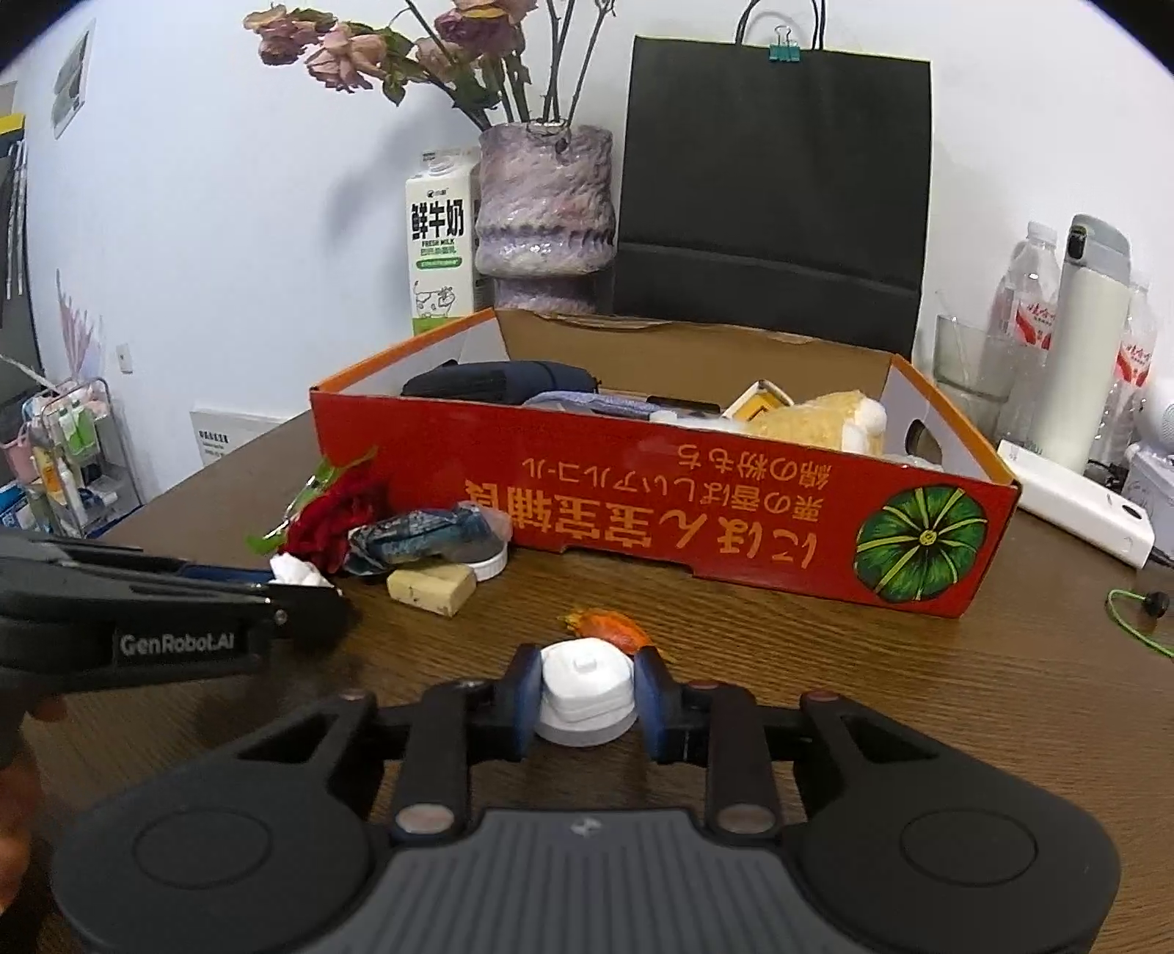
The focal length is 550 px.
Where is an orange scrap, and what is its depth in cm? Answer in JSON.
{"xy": [605, 625], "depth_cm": 19.2}
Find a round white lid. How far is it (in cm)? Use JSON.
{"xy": [585, 686], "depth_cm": 13.5}
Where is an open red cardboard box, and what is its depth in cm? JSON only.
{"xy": [660, 506], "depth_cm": 21.9}
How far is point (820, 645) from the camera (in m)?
0.201
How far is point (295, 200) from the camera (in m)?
0.621
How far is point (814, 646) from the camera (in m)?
0.200
